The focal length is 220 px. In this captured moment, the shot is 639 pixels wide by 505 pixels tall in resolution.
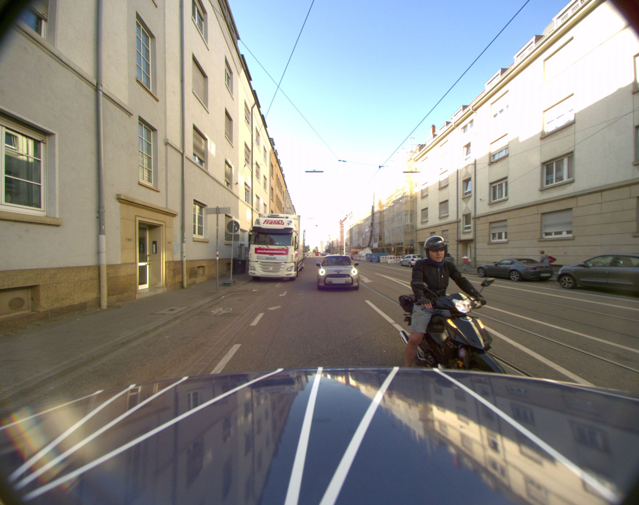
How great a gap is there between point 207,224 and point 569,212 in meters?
20.2

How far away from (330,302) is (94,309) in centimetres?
618

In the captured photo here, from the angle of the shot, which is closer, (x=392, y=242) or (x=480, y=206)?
(x=480, y=206)

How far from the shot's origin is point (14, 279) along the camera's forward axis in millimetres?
3969

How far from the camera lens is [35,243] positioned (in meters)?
4.30

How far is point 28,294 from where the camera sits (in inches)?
164

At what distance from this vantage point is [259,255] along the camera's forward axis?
11.4 metres

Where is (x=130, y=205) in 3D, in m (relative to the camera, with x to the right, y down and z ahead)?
(-5.42, -1.40, 6.37)

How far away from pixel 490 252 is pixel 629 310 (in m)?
13.0

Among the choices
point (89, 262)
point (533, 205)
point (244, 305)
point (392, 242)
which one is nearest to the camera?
point (89, 262)

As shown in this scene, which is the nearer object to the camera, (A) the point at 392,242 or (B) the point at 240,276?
(B) the point at 240,276

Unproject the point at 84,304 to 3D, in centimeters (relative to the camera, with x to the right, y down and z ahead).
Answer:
(-545, 113, 517)

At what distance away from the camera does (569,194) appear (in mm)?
12824

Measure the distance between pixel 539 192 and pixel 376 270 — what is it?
1199cm

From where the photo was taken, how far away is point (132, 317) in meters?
5.43

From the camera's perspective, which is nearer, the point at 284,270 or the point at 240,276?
the point at 284,270

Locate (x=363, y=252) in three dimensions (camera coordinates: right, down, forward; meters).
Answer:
(8.60, -0.54, 44.80)

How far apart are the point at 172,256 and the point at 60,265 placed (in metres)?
3.85

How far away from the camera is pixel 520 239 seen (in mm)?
15831

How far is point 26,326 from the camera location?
4.13 meters

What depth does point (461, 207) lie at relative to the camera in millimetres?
22023

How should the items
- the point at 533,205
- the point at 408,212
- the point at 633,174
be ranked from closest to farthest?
the point at 633,174 < the point at 533,205 < the point at 408,212

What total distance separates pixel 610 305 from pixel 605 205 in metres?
7.61
